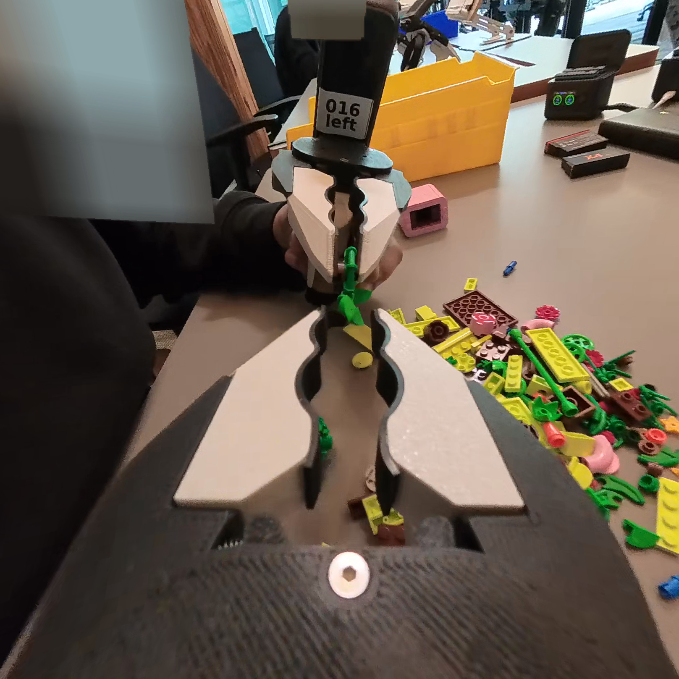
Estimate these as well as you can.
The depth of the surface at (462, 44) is 124.7 cm.
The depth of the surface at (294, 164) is 21.9 cm.
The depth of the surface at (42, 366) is 22.6 cm.
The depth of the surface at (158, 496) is 6.5 cm.
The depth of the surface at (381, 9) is 18.9 cm.
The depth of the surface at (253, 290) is 37.4 cm.
